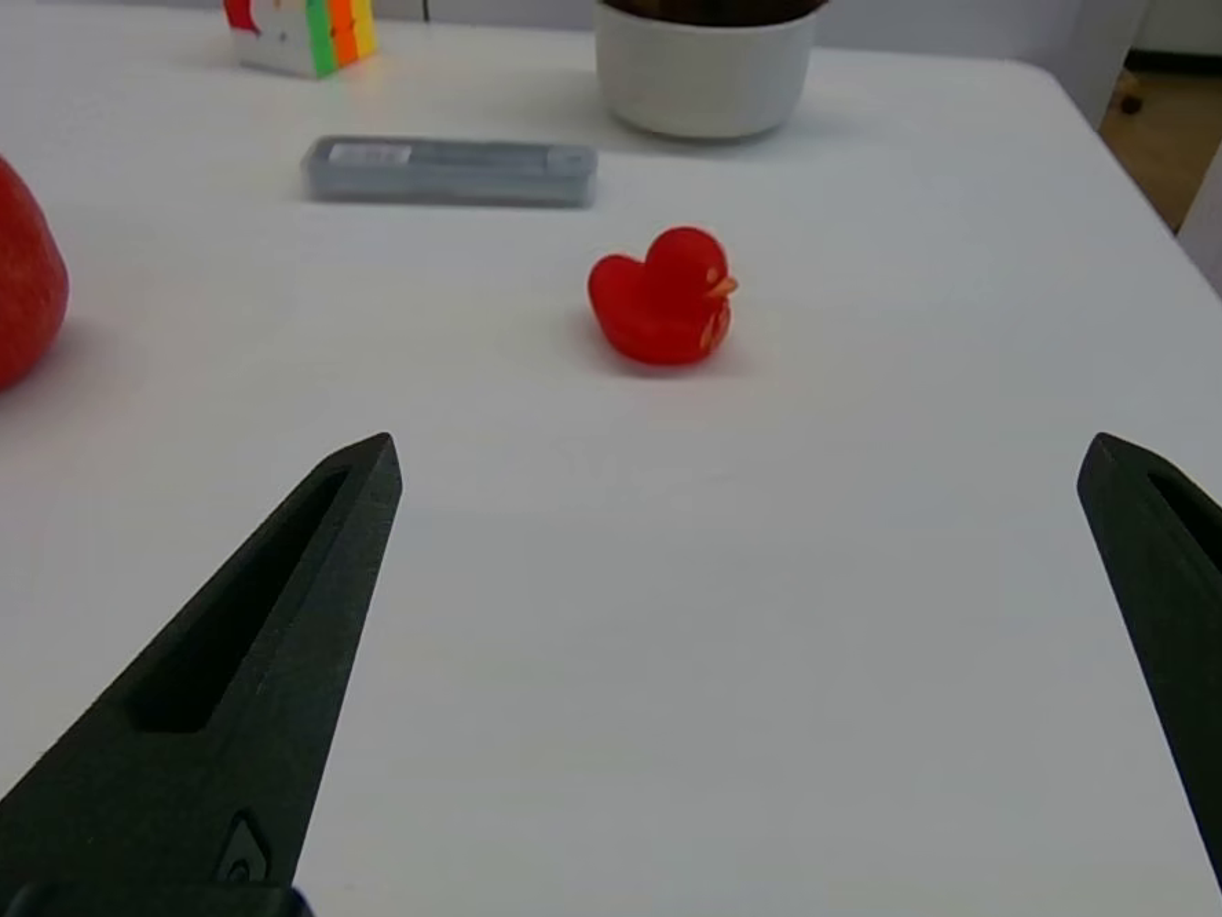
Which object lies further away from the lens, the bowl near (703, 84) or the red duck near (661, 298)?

bowl

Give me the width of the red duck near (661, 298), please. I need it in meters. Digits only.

0.047

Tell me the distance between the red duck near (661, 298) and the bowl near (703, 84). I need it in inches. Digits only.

7.0

